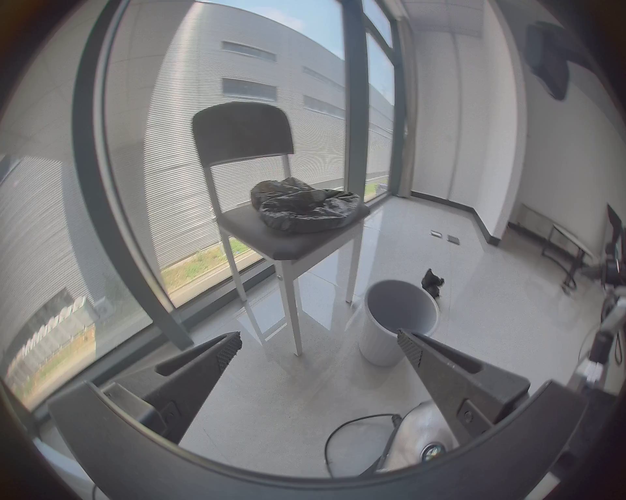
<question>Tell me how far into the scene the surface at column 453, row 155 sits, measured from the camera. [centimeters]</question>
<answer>About 186.7 centimeters.</answer>
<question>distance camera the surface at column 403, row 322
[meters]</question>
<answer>About 0.552 meters.</answer>
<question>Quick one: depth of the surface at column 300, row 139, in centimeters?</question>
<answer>About 87.2 centimeters.</answer>
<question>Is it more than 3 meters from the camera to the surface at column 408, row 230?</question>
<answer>Nope.</answer>
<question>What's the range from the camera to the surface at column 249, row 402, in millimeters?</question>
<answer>About 387 millimeters.</answer>
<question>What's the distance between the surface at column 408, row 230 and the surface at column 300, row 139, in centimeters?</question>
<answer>About 117.2 centimeters.</answer>
